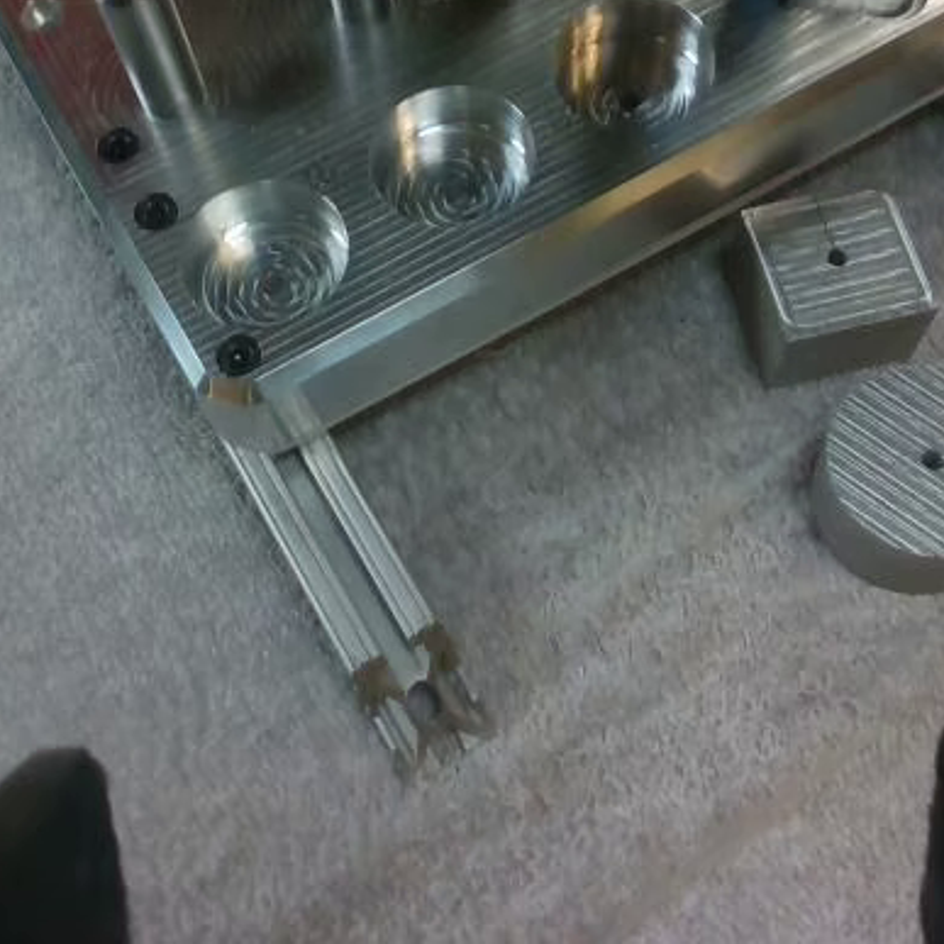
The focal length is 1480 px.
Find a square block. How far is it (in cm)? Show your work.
Location: (830, 284)
Opposite edges: (740, 302), (920, 265)
Span in the image = √((920 − 740)² + (302 − 265)²) = 184 px
Real span ≈ 4.3 cm
Distance = focal length × real span / span in the image = 1480 × 4.3 / 184 = 34.6 cm
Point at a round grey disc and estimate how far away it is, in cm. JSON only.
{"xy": [928, 469], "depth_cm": 33.9}
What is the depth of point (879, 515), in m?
0.334
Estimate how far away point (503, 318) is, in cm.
35.5
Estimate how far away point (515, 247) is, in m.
0.336
